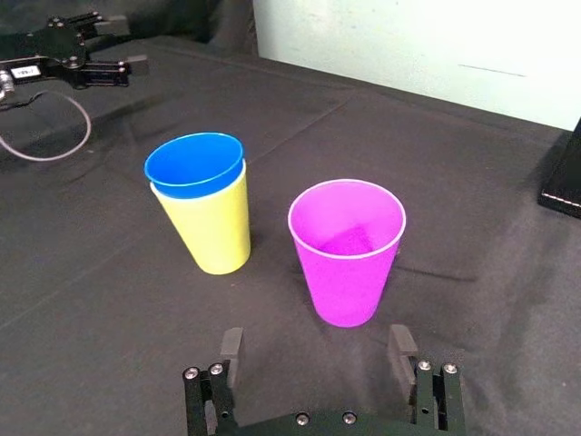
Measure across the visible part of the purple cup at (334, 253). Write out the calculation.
True span ≈ 8.7 cm
Edge pixels: (316, 309), (360, 181)
Span in pixels = √((360 - 316)² + (309 - 181)²) = 135 px
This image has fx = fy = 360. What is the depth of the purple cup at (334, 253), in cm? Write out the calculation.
Distance from the camera = focal length · true span / span in pixels = 360 · 8.7 / 135 = 23.2 cm
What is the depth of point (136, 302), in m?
0.265
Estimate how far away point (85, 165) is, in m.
0.417
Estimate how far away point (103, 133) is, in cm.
47.3
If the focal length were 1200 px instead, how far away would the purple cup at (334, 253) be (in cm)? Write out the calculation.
Distance from the camera = focal length · true span / span in pixels = 1200 · 8.7 / 135 = 77.3 cm
